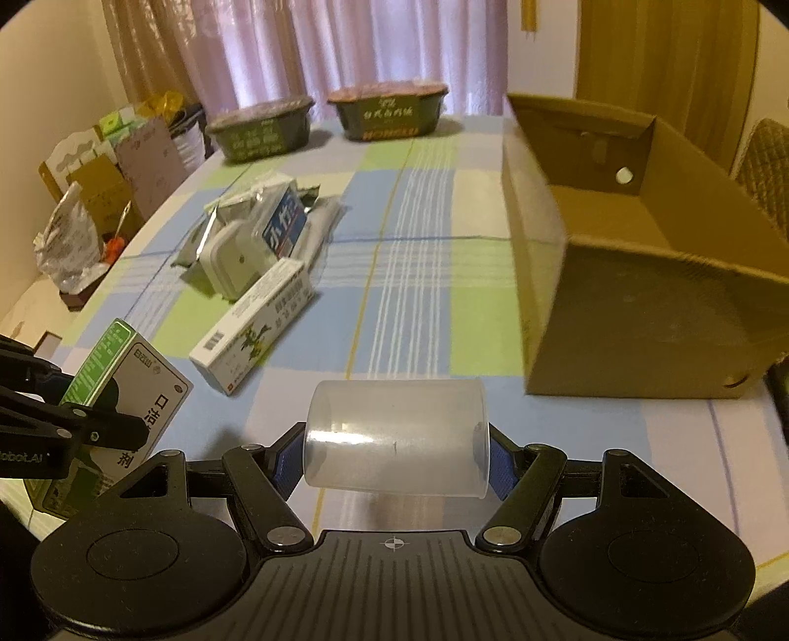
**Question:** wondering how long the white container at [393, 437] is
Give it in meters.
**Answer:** 0.06 m.

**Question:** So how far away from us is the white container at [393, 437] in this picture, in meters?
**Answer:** 0.12 m.

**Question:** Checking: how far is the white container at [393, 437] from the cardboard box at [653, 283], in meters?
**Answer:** 0.15 m.

